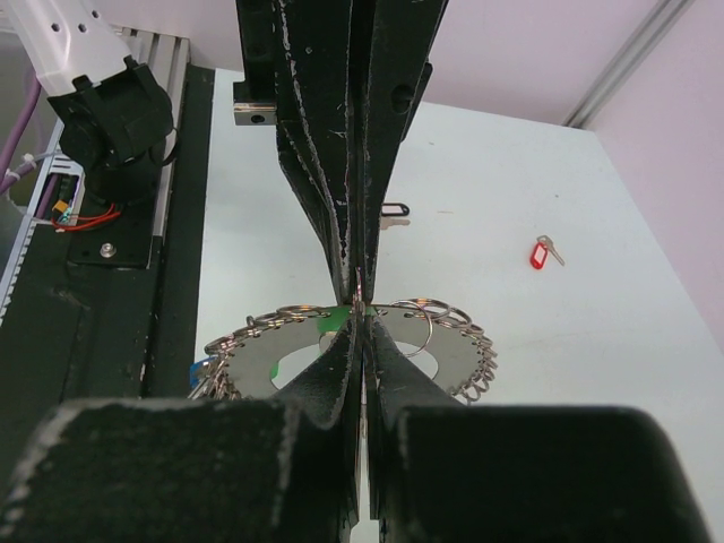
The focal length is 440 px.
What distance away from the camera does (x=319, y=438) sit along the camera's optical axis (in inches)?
1.74

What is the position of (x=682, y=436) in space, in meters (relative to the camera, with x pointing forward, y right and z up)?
(0.524, 0.378, -0.194)

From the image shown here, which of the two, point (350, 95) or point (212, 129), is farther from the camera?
point (212, 129)

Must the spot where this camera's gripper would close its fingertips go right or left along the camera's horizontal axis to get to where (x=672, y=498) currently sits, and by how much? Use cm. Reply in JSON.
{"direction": "right", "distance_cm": 2.2}

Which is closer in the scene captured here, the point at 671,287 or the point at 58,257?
the point at 58,257

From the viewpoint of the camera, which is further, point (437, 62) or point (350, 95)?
point (437, 62)

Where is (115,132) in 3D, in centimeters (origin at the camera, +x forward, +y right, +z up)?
(37.2, -21.3, 12.0)

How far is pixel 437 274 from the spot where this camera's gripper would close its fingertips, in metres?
0.408

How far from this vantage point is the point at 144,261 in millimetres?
440

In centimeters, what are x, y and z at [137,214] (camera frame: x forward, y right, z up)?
(46.6, -24.3, 6.3)

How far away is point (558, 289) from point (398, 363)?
0.553 metres

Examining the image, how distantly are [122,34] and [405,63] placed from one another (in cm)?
66.3

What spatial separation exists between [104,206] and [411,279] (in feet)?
1.130

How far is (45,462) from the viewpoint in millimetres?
32

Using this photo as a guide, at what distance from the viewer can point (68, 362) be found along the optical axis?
0.374 m

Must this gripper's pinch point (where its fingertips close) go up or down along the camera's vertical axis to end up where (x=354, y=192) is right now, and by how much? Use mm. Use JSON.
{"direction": "up", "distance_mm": 46}

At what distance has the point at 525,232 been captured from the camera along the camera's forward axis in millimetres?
636

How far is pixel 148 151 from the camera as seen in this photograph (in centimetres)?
44.8

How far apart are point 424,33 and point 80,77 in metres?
0.342

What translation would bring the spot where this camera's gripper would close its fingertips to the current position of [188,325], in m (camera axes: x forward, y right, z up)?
(0.280, -0.173, -0.033)

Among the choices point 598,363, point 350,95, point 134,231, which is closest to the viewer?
point 350,95

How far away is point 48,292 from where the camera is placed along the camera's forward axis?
1.310 ft

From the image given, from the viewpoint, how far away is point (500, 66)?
76.1 cm

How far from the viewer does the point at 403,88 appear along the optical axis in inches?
5.51

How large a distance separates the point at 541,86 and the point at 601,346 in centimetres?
50.1

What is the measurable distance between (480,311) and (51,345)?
1.442 ft

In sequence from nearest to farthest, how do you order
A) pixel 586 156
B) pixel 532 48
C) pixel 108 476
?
pixel 108 476
pixel 532 48
pixel 586 156
